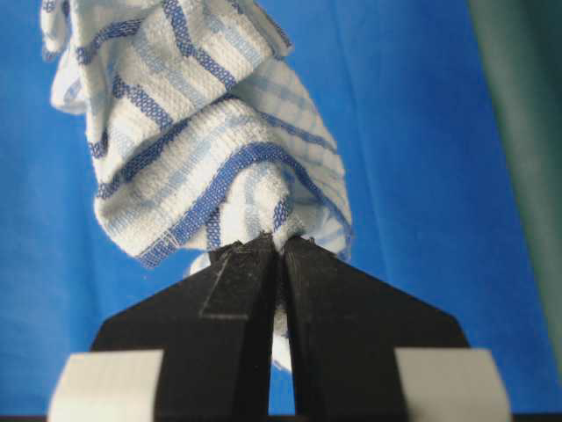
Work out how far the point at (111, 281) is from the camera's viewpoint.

50.7 cm

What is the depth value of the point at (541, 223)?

53.1 cm

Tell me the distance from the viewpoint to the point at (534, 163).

54.1 cm

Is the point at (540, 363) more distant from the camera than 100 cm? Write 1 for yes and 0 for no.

0

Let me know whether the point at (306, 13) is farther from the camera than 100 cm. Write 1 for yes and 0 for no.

0

